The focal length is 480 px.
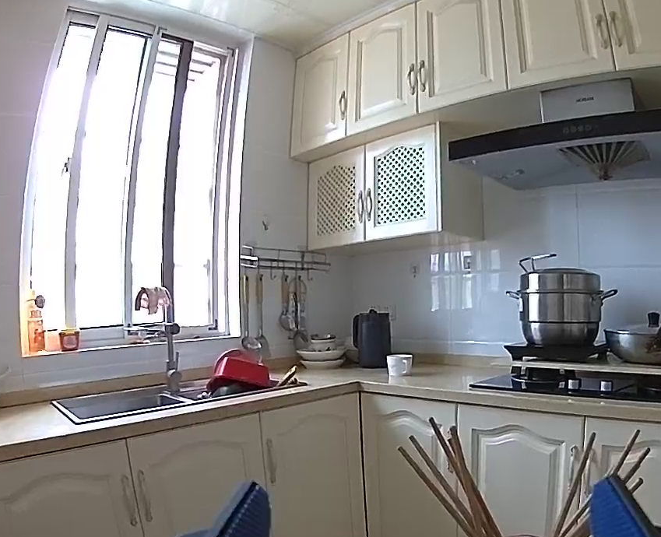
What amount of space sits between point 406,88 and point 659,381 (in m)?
1.418

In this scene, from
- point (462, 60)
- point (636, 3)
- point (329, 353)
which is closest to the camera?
point (636, 3)

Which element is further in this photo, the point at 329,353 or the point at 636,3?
the point at 329,353

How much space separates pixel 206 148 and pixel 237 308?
764 millimetres

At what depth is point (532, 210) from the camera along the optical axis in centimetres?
186.1

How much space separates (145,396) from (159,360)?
29.5 centimetres

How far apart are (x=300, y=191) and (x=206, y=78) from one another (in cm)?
76.1

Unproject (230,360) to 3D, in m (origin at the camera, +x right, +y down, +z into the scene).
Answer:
(-0.351, 0.306, 1.623)

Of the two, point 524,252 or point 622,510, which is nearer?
point 622,510

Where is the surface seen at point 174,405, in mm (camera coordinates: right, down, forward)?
(-471, 377, 1315)

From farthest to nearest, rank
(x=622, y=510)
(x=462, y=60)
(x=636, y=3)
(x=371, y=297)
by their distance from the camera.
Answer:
1. (x=371, y=297)
2. (x=462, y=60)
3. (x=636, y=3)
4. (x=622, y=510)

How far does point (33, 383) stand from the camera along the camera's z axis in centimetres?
140.0

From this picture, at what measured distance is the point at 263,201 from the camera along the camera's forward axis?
2204 millimetres

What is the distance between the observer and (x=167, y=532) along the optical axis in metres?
1.104

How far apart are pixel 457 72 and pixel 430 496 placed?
1.524 meters

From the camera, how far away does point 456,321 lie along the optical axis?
2.101 m

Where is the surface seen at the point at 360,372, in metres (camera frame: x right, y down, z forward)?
(0.122, 0.425, 1.936)

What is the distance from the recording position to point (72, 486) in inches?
37.65

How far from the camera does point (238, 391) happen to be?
1.546 meters

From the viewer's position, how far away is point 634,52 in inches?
45.74

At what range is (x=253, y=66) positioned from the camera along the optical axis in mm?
2206

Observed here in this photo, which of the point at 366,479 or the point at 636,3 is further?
the point at 366,479

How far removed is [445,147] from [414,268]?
0.666 meters
